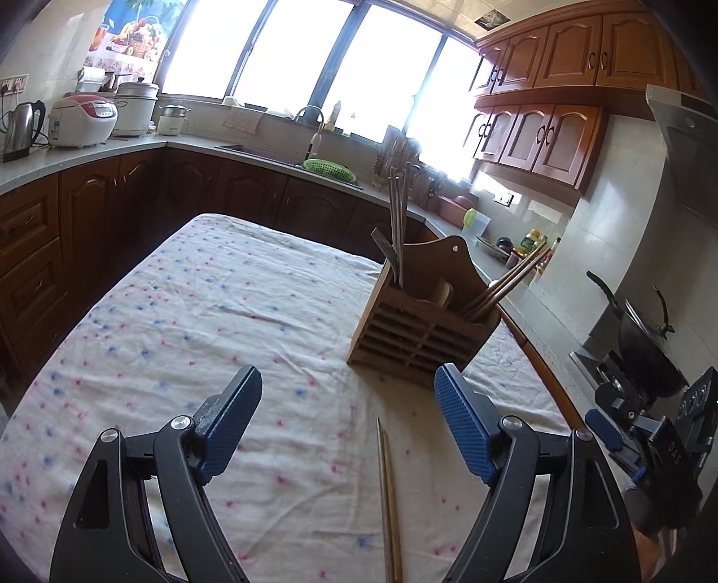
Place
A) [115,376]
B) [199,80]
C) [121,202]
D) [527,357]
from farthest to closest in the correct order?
[199,80], [121,202], [527,357], [115,376]

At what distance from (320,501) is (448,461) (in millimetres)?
151

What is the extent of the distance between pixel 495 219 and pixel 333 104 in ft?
4.28

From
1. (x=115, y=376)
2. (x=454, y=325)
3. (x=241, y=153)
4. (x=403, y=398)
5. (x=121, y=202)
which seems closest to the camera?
(x=115, y=376)

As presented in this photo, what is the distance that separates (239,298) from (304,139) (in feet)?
5.14

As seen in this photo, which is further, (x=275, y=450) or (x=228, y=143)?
(x=228, y=143)

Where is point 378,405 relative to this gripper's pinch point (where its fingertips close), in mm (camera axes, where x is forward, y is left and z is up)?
(162, -37, -89)

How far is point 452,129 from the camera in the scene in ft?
5.67

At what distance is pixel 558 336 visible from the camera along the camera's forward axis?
0.60 m

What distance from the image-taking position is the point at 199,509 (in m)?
0.04

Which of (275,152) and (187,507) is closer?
(187,507)

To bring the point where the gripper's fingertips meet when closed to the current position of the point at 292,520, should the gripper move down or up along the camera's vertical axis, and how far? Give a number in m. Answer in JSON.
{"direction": "down", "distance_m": 0.135}

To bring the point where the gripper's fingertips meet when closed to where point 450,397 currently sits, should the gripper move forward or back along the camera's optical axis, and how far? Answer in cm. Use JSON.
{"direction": "back", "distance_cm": 3.3}

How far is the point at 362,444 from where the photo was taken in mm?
240

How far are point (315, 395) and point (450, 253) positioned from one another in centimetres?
22.8

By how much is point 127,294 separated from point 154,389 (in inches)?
5.93

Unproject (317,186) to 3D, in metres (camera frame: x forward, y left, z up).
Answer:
(1.247, 0.133, 0.513)

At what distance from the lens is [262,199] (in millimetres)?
1254

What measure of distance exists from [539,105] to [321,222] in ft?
4.34

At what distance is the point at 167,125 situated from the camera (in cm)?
115.6

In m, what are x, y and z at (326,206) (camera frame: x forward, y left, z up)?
(1.298, 0.094, 0.427)

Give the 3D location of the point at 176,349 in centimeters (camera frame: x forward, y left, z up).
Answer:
(24.6, 17.6, -5.7)

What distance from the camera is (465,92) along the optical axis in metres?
1.47

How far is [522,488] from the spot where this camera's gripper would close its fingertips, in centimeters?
9.7

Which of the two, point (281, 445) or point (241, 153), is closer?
point (281, 445)

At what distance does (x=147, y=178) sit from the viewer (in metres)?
1.02

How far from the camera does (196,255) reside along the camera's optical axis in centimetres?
40.7
